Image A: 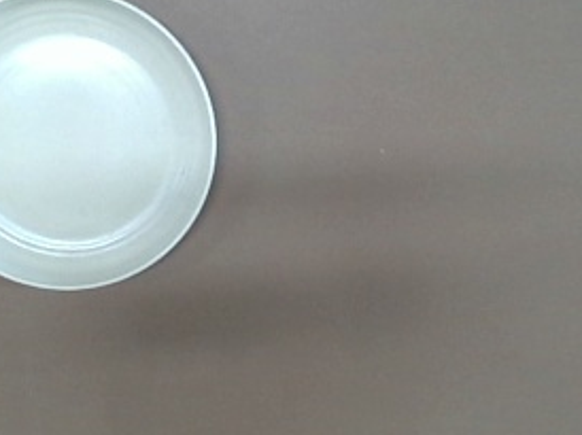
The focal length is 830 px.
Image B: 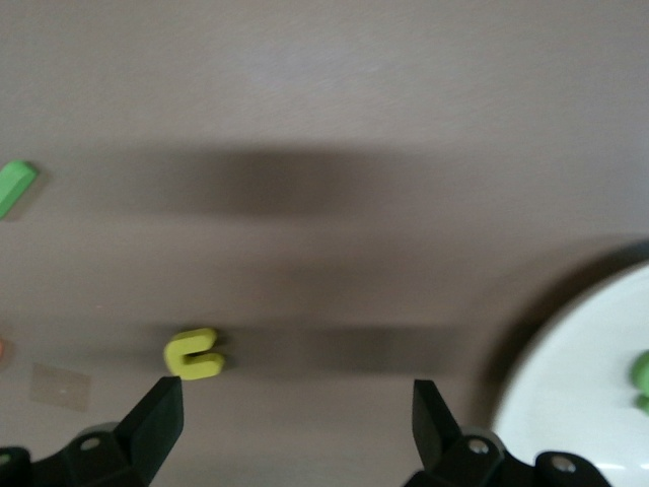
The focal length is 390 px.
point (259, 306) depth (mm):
193
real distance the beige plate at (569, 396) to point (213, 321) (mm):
187
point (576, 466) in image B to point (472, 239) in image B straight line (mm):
107
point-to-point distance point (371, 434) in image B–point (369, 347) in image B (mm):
54
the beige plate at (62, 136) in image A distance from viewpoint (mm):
538
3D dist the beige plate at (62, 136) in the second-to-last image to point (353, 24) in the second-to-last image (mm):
208
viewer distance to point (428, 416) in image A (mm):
613
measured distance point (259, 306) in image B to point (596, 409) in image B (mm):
185
